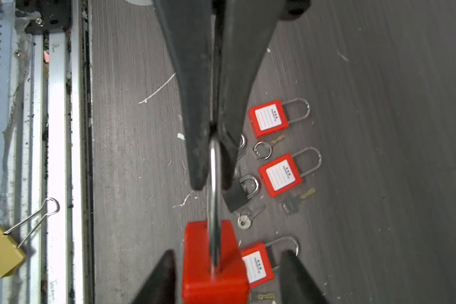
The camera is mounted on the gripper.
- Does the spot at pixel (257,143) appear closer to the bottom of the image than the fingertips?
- No
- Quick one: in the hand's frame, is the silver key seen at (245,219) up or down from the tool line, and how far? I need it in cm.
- Down: 17.0 cm
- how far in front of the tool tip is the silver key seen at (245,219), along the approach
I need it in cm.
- 17.4 cm
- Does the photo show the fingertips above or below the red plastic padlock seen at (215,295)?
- Above
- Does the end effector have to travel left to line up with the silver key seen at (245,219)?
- No
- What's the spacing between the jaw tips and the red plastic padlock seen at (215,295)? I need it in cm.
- 1.7 cm
